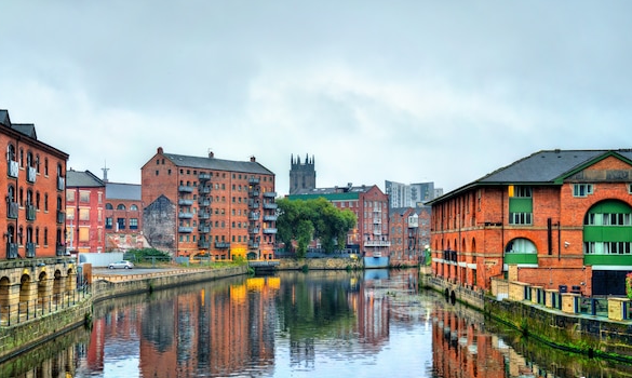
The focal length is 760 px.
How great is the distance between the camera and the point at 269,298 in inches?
3035

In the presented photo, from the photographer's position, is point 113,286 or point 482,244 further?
point 113,286

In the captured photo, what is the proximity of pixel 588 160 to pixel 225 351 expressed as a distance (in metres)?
33.1

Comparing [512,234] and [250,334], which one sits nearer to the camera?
[250,334]

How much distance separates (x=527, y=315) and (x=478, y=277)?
15520mm

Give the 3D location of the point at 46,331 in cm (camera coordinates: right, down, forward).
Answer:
(-1508, 796, 4223)

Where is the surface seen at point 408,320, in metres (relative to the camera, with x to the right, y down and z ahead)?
(7.00, 9.89, 57.09)

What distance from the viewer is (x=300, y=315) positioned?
199ft

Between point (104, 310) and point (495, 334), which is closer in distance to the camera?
point (495, 334)

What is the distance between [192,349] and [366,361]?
33.6ft

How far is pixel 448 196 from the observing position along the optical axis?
76166 mm

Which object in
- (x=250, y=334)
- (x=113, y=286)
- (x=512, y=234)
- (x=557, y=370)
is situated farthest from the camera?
(x=113, y=286)

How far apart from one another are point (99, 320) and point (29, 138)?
15455mm

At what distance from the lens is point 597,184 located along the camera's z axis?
188 ft

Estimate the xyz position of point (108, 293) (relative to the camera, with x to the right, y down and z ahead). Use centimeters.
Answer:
(-1991, 1001, 7242)

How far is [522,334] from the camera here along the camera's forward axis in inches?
1815

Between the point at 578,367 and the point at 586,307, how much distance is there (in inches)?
207

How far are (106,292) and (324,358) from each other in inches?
1495

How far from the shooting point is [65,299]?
2085 inches

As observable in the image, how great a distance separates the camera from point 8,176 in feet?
143

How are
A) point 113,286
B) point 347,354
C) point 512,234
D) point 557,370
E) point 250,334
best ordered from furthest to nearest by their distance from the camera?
point 113,286 → point 512,234 → point 250,334 → point 347,354 → point 557,370

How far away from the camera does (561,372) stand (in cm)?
3477

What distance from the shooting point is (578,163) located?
201ft
